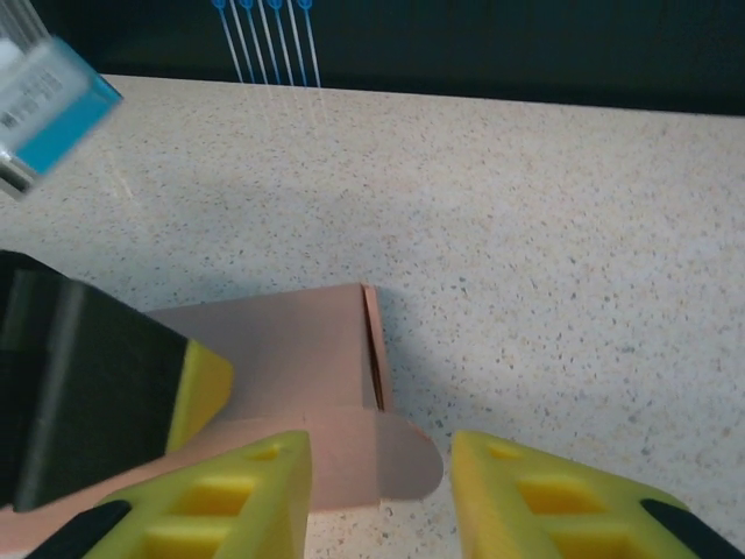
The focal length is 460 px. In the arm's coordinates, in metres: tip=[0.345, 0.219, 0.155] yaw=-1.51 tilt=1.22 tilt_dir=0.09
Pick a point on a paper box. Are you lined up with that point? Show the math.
Paper box: pixel (306, 352)
Where the gripper would land if lowered straight down: below the picture
Gap right in the picture ~ -0.041 m
Gap up in the picture ~ 0.086 m
Picture right, in the arm's axes = (cos(yaw), sin(yaw)) = (cos(-1.51), sin(-1.51)) = (0.061, -0.998)
Picture up, in the arm's axes = (-sin(yaw), cos(yaw)) = (0.998, 0.061)
Move = gap right * picture right + gap up * picture up = -0.041 * (0.061, -0.998) + 0.086 * (0.998, 0.061) = (0.083, 0.046) m
Target = tip + move = (0.345, 0.219) + (0.083, 0.046) = (0.428, 0.265) m
Distance to move = sqrt(0.083**2 + 0.046**2) = 0.095 m
Lined up (within 0.02 m)? 0.095 >= 0.02, so no
